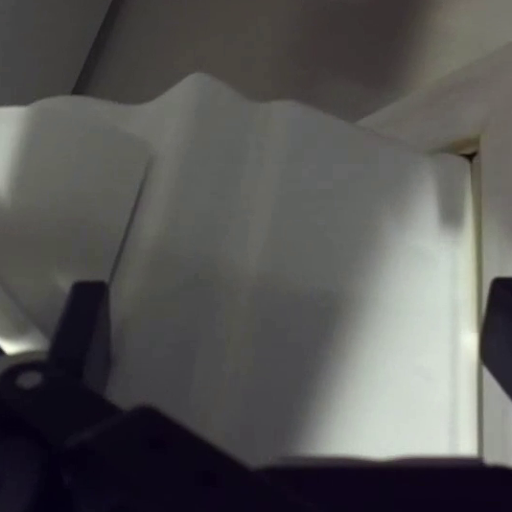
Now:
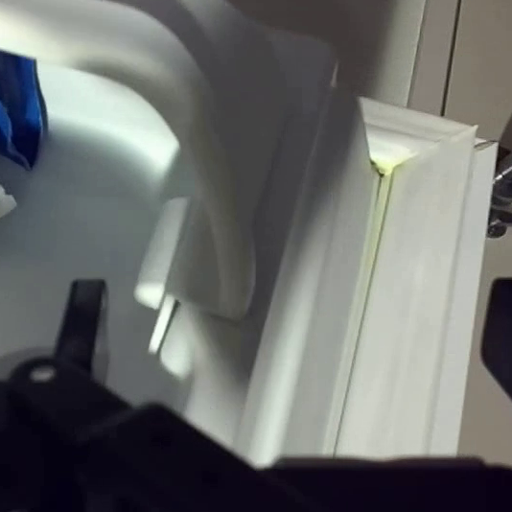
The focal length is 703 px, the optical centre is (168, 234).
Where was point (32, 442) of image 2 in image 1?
on the gripper
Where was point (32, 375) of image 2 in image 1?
on the gripper
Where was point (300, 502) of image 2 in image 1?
on the gripper
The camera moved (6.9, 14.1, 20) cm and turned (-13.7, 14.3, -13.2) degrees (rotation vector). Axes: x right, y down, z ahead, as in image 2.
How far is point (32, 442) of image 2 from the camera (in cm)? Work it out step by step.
In image 1: it moves with the camera, so can't triangulate
Depth ≈ 11.2 cm
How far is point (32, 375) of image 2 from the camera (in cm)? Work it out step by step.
In image 1: it moves with the camera, so can't triangulate
Depth ≈ 11.5 cm
